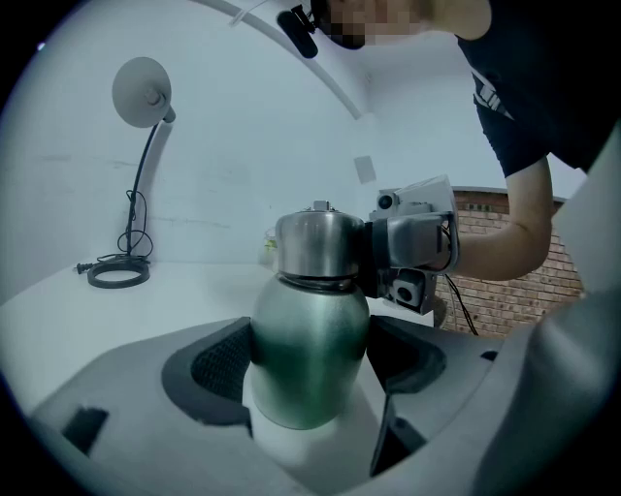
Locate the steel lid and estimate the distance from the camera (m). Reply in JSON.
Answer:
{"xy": [318, 242], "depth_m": 0.074}

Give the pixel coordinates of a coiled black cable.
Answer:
(116,274)

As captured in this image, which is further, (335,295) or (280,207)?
(280,207)

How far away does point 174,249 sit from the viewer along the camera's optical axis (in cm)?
37.0

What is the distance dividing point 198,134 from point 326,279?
0.645m

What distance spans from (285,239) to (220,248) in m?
0.513

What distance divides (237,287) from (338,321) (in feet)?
1.079

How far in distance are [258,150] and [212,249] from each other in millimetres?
447

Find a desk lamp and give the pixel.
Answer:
(142, 92)

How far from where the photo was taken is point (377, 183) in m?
1.130

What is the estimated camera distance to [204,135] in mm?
374

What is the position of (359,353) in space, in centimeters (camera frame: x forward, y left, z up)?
(8.1, -3.2, -6.9)

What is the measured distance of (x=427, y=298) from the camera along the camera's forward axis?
12.7 cm

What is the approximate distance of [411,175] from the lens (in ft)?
3.152

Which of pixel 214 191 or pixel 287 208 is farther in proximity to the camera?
pixel 287 208

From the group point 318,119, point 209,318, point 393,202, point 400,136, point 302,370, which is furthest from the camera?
point 400,136

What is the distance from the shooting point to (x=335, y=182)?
3.080 ft

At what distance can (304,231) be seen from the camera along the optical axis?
7.5cm

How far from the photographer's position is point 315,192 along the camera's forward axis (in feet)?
2.671

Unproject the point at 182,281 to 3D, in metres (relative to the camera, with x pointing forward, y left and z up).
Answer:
(0.273, 0.299, -0.079)
